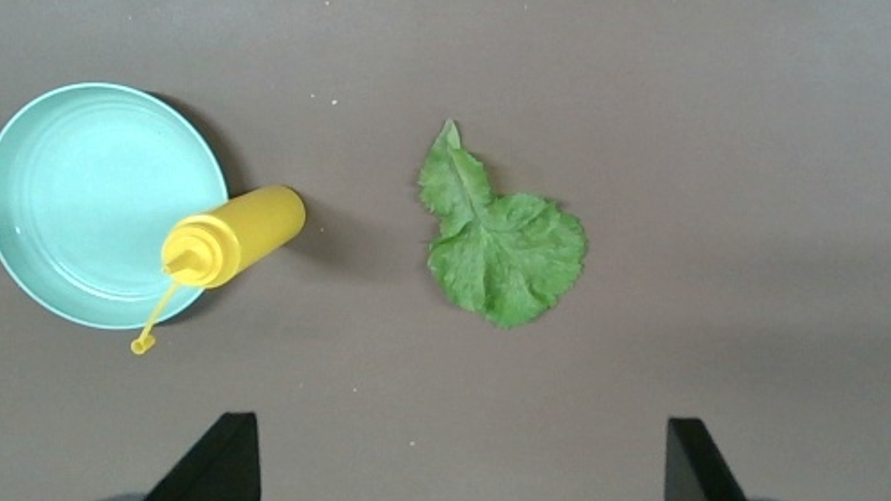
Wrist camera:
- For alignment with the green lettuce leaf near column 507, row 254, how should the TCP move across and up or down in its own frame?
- 0.9 cm right, 4.4 cm down
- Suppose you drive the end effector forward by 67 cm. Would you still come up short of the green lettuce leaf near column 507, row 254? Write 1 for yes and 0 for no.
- 0
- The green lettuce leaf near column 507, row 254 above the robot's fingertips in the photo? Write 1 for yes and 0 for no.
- 1
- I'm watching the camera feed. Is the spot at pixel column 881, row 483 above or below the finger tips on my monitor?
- below
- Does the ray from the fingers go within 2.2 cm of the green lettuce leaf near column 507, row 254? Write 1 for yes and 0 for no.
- 0
